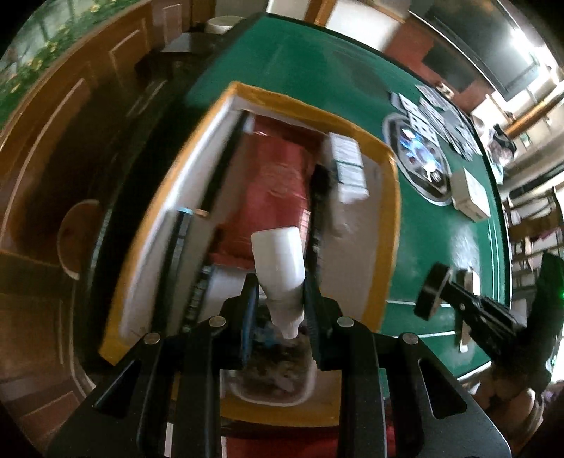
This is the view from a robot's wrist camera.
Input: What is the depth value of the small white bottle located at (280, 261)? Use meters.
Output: 0.106 meters from the camera.
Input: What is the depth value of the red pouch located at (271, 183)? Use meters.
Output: 0.200 meters from the camera.
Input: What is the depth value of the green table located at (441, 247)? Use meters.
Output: 0.272 meters from the camera.
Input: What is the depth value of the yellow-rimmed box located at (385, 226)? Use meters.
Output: 0.226 meters from the camera.
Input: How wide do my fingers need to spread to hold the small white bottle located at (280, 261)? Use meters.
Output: It's about 0.022 meters across.
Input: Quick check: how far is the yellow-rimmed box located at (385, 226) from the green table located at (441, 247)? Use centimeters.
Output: 14.4 centimeters or so.
